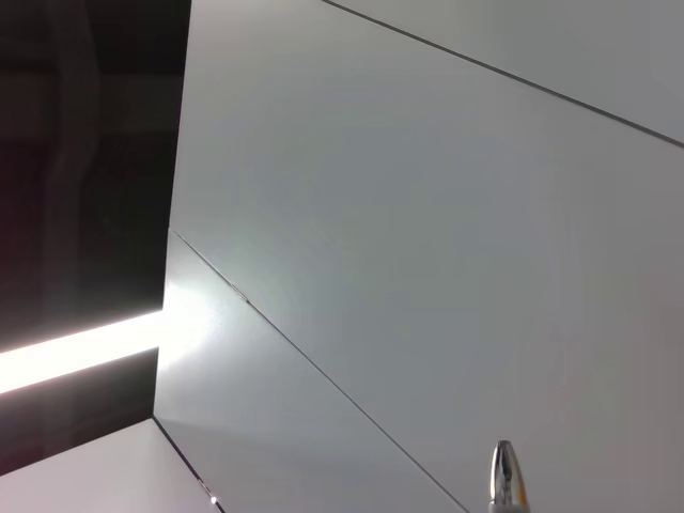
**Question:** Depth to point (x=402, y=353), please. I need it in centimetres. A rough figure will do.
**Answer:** 67 centimetres

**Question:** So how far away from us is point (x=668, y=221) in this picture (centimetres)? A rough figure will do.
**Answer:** 45 centimetres

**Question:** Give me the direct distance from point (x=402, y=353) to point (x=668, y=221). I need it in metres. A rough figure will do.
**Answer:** 0.30 metres

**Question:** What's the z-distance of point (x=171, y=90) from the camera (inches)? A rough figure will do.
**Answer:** 120 inches

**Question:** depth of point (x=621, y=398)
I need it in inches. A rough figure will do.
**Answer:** 20 inches

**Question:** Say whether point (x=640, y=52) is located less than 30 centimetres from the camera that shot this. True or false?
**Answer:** false

